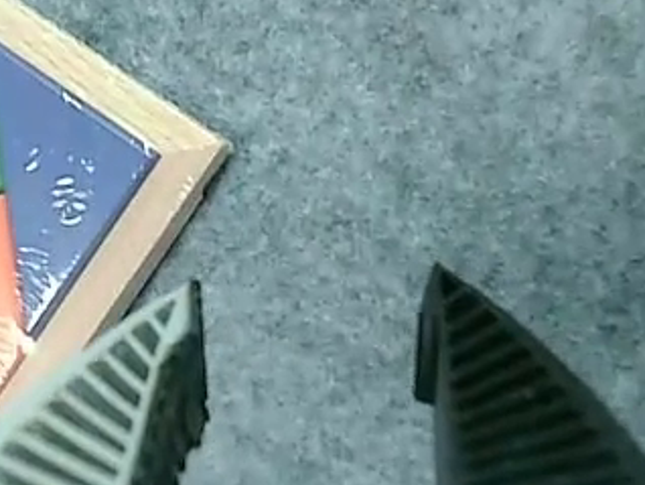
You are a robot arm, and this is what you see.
Less than 9 cm from the camera: is that where the spot at <284, 86> is? Answer yes or no.
=> no
how far away is the spot at <615, 270> from the camera in this shot
=> 18.3 cm
What's the depth of the spot at <481, 404> in this frame?
=> 10.5 cm
Could you estimate how far the spot at <619, 396> is from the camera?
=> 18.4 cm
Please report the distance between the lens and the spot at <522, 63>.
=> 18.4 cm
how far away is the spot at <625, 157> from the camera in this shot
=> 18.2 cm
Please tell me the depth of the spot at <69, 90> as seen from the camera.
=> 19.4 cm
